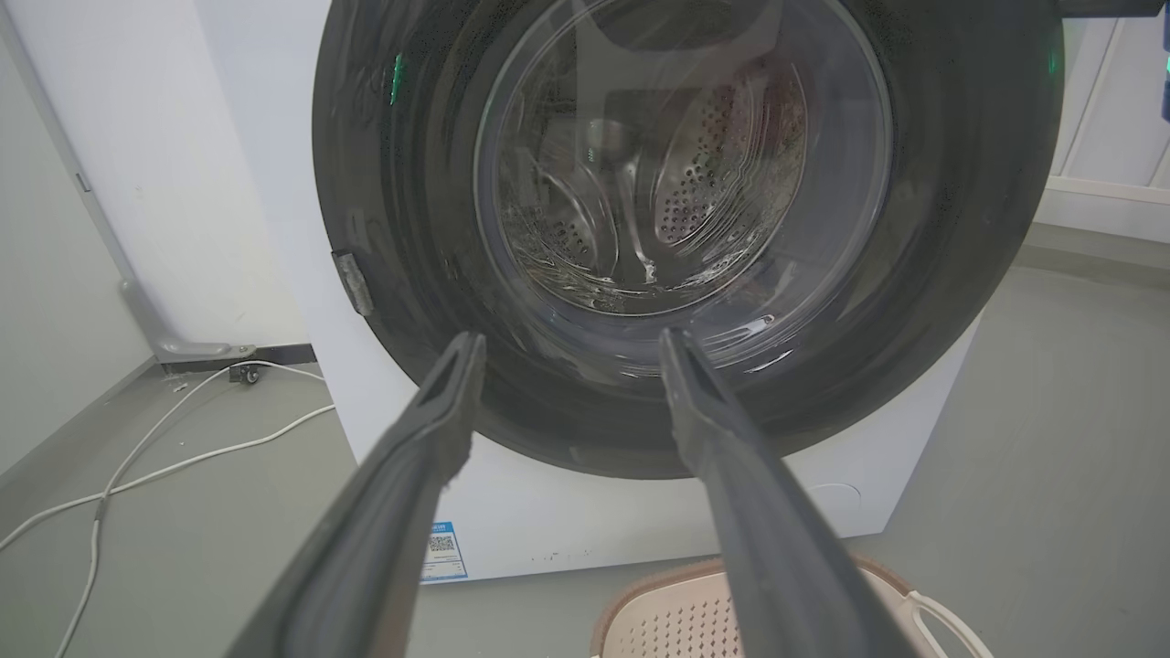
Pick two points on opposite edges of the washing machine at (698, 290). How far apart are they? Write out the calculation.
Physical size ≈ 53.8 cm
Endpoints: (292, 290), (992, 290)
Apparent size = 992 − 292 = 700 px
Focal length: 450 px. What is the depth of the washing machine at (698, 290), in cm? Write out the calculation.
Depth = focal length × physical size ÷ apparent size = 450 × 53.8 ÷ 700 = 34.6 cm
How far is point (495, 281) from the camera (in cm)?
35.7
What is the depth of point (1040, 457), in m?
0.679
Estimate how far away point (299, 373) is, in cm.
101.2
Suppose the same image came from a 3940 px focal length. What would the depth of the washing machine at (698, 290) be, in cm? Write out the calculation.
Depth = focal length × physical size ÷ apparent size = 3940 × 53.8 ÷ 700 = 302.8 cm
